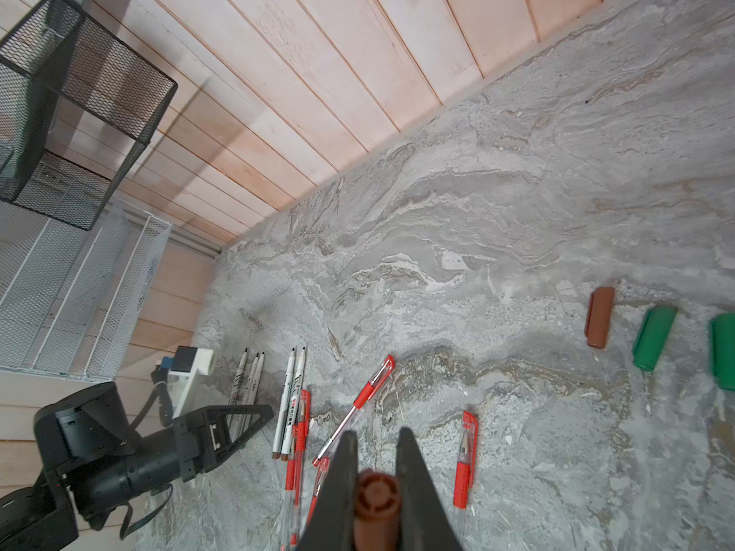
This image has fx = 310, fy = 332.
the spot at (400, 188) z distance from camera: 0.44m.
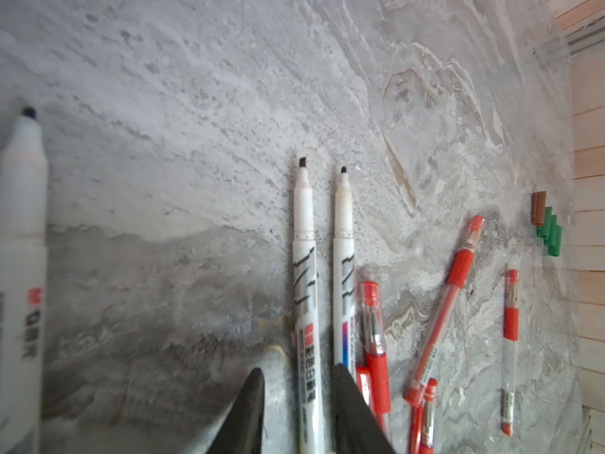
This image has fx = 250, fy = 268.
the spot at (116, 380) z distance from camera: 0.07m.
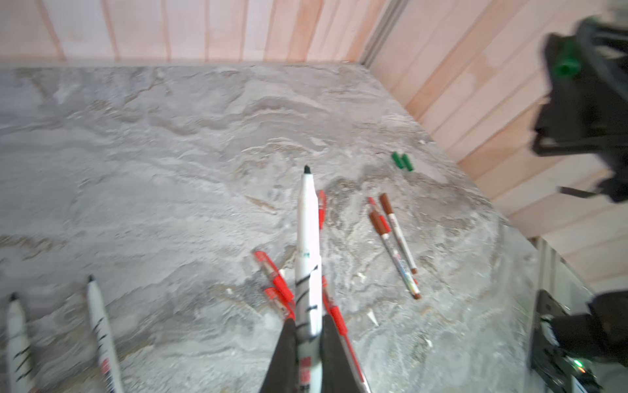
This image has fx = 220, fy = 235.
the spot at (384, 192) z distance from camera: 0.42m.
